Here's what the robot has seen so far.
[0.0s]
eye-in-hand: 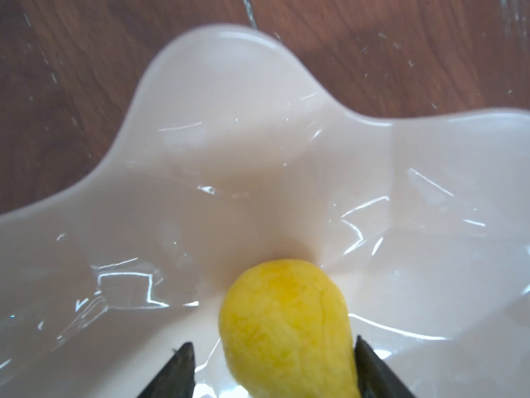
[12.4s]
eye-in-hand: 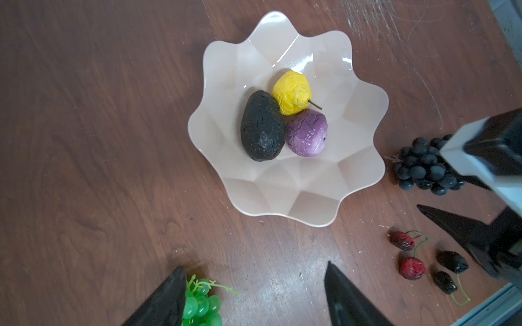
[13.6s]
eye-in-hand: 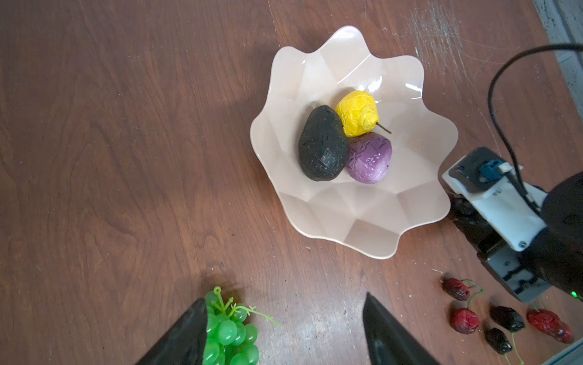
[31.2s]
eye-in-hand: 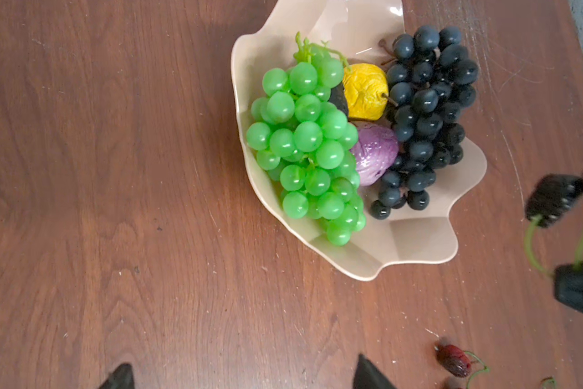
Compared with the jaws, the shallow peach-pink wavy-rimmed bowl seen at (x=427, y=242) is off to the right.
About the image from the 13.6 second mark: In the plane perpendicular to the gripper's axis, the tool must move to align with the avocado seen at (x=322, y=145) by 4.2 cm to the right and 2.6 cm up.
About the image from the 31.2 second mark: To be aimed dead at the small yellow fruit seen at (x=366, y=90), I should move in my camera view up.
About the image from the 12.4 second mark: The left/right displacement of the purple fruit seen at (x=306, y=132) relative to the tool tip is 6.6 cm to the right.
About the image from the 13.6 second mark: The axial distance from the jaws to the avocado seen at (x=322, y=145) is 16.2 cm.
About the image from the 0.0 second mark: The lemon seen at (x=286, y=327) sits 2.3 cm from the gripper's fingertips.
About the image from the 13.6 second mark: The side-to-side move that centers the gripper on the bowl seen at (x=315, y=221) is 3.3 cm to the right.
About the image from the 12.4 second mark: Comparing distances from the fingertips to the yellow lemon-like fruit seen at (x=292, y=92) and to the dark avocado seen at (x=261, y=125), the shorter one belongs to the dark avocado.
